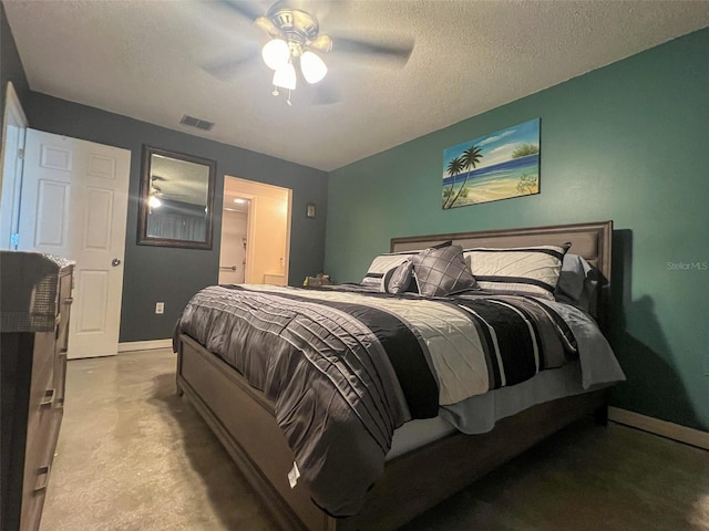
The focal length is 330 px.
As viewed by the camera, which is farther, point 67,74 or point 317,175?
point 317,175

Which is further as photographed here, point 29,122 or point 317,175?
point 317,175

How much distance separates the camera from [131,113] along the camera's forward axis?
10.8ft

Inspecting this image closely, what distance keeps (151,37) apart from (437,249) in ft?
7.91

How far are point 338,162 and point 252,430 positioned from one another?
3.89 metres

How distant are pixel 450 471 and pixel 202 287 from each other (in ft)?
11.7

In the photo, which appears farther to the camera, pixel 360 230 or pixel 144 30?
pixel 360 230

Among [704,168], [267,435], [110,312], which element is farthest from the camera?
[110,312]

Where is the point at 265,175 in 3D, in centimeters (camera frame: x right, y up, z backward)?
(-119, 120, -434)

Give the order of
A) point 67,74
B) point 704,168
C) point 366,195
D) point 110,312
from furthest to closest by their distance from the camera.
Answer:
1. point 366,195
2. point 110,312
3. point 67,74
4. point 704,168

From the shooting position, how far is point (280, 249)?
20.4ft

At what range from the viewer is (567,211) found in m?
2.42

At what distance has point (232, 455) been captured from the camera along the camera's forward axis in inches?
54.6

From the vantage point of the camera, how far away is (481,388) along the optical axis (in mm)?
1123

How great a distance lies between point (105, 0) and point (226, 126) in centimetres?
161

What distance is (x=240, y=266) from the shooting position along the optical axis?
764 centimetres

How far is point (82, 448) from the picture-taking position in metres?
1.54

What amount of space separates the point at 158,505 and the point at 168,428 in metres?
0.64

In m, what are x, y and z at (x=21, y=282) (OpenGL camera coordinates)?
(-0.61, -0.03, -0.60)

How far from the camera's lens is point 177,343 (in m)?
2.27

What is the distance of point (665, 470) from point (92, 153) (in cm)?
470

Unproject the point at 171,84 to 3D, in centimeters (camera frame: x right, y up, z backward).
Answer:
(-153, 151, -272)

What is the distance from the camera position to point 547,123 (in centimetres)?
257
